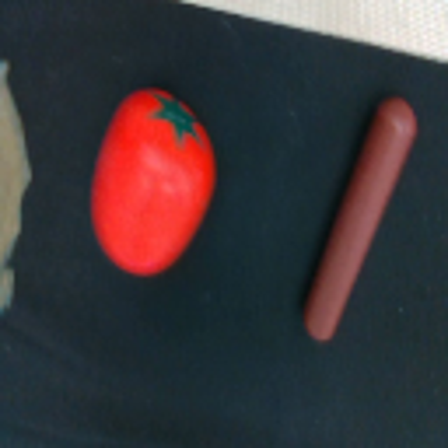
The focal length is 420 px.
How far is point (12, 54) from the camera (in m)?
0.192
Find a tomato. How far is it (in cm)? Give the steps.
Location: (155, 176)
Edge pixels: (95, 164), (208, 202)
Apparent span = sqrt((208 - 95)**2 + (202 - 164)**2) = 119 px
True span ~ 5.2 cm
Depth = focal length * true span / apparent span = 420 * 5.2 / 119 = 18.4 cm
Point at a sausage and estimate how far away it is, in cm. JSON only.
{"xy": [393, 131], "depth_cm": 20.1}
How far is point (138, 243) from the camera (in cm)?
19.4
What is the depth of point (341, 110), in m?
0.207
